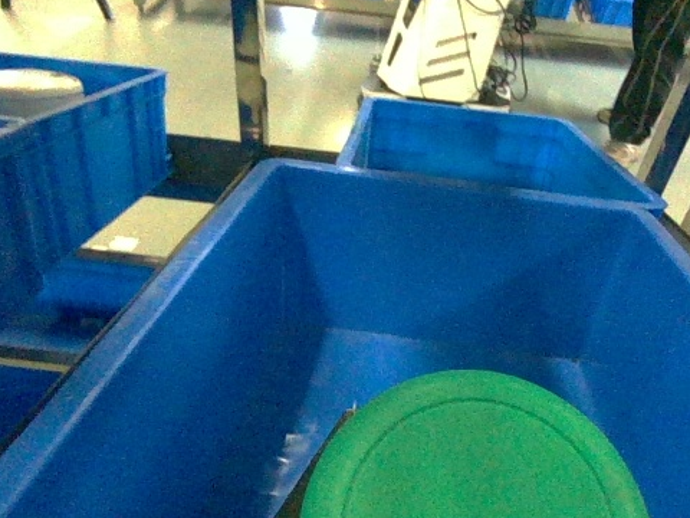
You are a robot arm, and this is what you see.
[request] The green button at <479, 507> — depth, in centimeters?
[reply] 6.2 cm
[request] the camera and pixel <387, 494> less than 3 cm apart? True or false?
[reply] False
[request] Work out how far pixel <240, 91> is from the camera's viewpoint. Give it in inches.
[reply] 35.2 in
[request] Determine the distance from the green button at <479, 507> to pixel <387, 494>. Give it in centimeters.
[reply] 1.1 cm
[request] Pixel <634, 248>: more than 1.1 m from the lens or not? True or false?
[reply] False
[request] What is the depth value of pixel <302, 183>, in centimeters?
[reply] 52.7 cm
